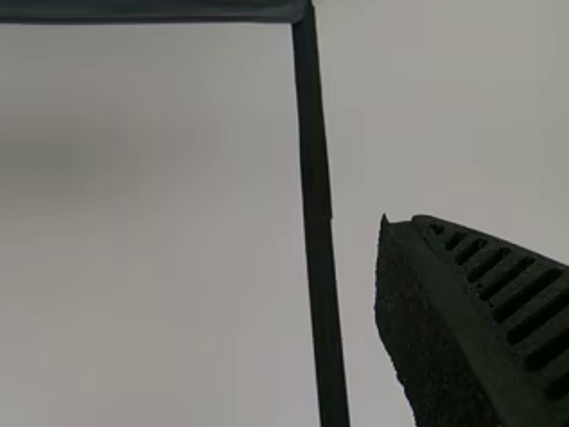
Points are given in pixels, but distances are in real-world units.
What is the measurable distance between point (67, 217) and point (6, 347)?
0.297 feet

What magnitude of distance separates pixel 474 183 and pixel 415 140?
50 millimetres

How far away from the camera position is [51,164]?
0.460 meters

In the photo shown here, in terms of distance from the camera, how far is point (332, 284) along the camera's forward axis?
460 mm

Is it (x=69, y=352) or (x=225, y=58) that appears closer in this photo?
(x=69, y=352)

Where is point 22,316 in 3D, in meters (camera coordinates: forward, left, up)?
(0.417, 0.160, -0.063)

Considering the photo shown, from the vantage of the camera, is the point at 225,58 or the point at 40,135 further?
the point at 225,58

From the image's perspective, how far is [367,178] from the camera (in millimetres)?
494

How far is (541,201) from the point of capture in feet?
1.667

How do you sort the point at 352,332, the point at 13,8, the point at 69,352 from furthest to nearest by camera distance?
1. the point at 13,8
2. the point at 352,332
3. the point at 69,352

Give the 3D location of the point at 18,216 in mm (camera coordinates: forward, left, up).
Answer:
(442, 173, -2)

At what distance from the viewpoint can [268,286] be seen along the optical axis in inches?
17.78

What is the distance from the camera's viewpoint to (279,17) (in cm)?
53.1

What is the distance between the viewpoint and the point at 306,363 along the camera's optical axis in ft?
1.432

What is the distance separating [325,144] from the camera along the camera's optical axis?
500 mm

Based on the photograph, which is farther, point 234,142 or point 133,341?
point 234,142

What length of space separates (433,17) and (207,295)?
287 millimetres

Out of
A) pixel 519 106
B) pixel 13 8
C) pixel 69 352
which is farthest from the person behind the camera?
pixel 519 106

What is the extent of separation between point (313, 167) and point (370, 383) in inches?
5.80

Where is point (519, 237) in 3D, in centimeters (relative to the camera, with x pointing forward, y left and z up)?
(49.5, -15.5, -1.6)

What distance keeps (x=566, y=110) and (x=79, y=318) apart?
379mm

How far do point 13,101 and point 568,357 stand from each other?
1.505 feet

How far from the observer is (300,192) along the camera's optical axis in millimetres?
482
